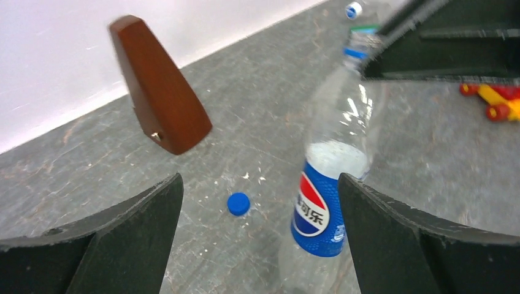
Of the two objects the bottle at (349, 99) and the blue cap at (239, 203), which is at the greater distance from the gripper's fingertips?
blue cap
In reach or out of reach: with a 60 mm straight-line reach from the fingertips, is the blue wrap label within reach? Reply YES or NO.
NO
